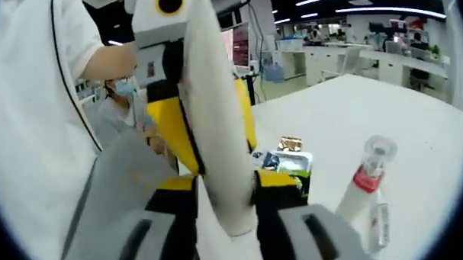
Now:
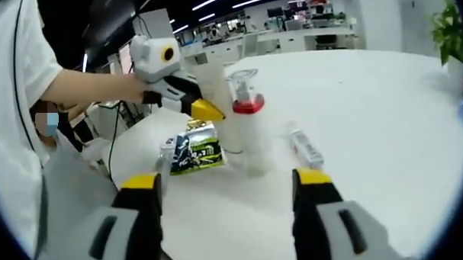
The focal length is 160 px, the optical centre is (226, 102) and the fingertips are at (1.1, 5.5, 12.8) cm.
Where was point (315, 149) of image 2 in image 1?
[388, 231]
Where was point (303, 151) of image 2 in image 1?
[379, 230]
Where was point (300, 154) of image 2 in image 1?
[375, 229]
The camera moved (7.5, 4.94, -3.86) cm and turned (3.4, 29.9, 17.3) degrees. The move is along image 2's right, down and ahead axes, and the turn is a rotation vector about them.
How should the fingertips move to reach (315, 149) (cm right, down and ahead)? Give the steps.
Same point in image 1: (388, 231)
Lens distortion: too large to triangulate
Depth by eye ≈ 21.7 cm
Right of the camera ≈ 14.0 cm
Down from the camera ≈ 7.4 cm
From the fingertips = (right, down, depth) - fingertips = (14.0, 7.4, 21.7) - (1.1, 5.5, 12.8) = (12.9, 1.9, 8.9) cm
Would closing now pinch that exact spot? no
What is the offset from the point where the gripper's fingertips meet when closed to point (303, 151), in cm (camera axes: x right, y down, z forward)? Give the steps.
Same point in image 1: (379, 230)
Lens distortion: too large to triangulate
Depth by eye ≈ 22.4 cm
Right of the camera ≈ 12.1 cm
Down from the camera ≈ 7.9 cm
From the fingertips = (right, down, depth) - fingertips = (12.1, 7.9, 22.4) - (1.1, 5.5, 12.8) = (11.0, 2.4, 9.6) cm
Would closing now pinch that exact spot? no
